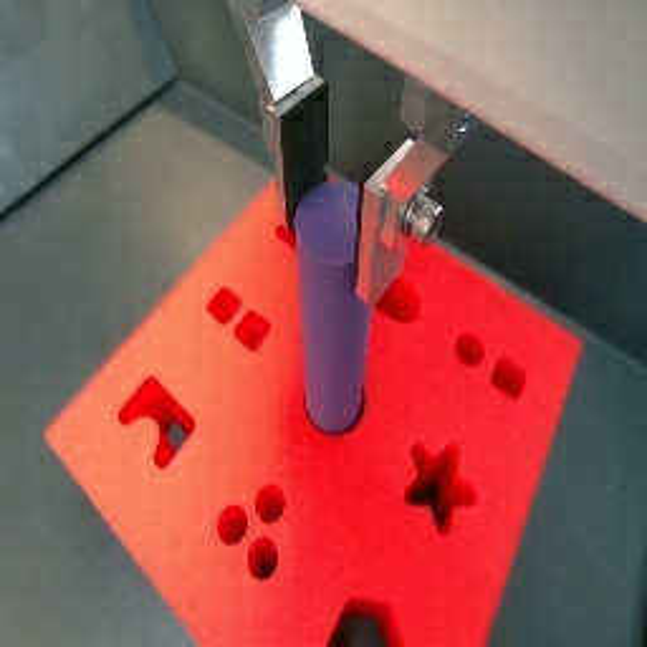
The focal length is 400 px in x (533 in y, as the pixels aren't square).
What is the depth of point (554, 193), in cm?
27.8
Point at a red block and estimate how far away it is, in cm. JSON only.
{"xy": [195, 443], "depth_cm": 21.4}
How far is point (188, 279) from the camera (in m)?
0.265
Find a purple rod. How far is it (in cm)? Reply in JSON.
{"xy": [334, 324], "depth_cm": 16.2}
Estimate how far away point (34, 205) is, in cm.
37.1
